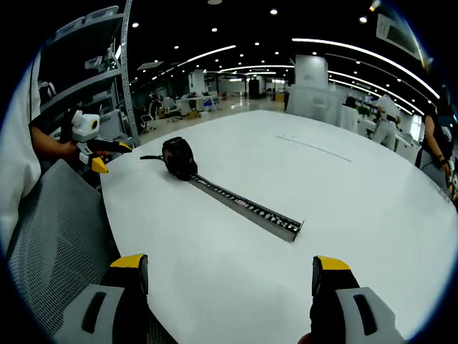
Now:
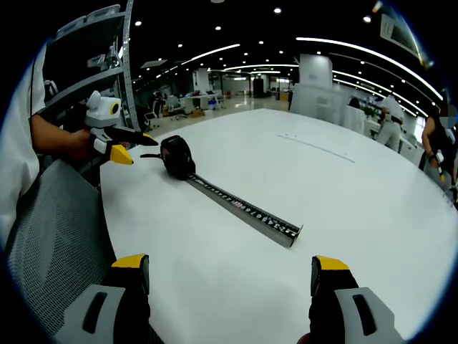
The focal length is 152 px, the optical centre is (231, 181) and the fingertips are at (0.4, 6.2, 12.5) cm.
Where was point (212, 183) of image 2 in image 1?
[215, 183]
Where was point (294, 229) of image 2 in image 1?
[296, 224]
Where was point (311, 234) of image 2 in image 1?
[312, 229]
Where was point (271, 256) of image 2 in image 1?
[274, 251]
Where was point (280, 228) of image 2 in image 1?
[283, 224]
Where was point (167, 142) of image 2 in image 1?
[169, 144]
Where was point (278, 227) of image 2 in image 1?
[280, 223]
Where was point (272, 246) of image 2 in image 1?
[274, 241]
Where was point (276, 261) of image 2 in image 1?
[279, 256]
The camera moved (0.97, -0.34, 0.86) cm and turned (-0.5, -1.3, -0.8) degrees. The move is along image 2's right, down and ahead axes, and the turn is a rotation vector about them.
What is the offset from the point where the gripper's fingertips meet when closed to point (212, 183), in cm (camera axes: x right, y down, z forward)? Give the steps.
Same point in image 1: (215, 183)
Lens distortion: small
Corrected for the turn = (215, 183) rotated by (0.5, 1.3, 0.8) degrees = (218, 181)
Shift in x = 218 - 212 = 6 px, too small to triangulate
Estimated depth ≈ 28.7 cm
Right of the camera = (x - centre x) · depth / focal length = (212 - 231) · 28.7 / 152 = -3.6 cm
Down from the camera = (y - centre y) · depth / focal length = (183 - 181) · 28.7 / 152 = 0.4 cm
Offset = (right, down, depth) - fingertips = (-3.6, 0.4, 28.7) - (0.4, 6.2, 12.5) = (-4.0, -5.8, 16.2) cm
Between the fingers? no
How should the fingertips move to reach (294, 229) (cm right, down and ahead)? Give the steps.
Same point in image 1: (296, 224)
Lens distortion: small
Corrected for the turn = (296, 224) rotated by (0.5, 1.3, 0.8) degrees = (299, 224)
Shift in x = 299 - 294 = 5 px, too small to triangulate
Estimated depth ≈ 18.0 cm
Right of the camera ≈ 8.3 cm
Down from the camera ≈ 6.2 cm
Offset = (right, down, depth) - fingertips = (8.3, 6.2, 18.0) - (0.4, 6.2, 12.5) = (7.9, 0.0, 5.5) cm
Between the fingers? no
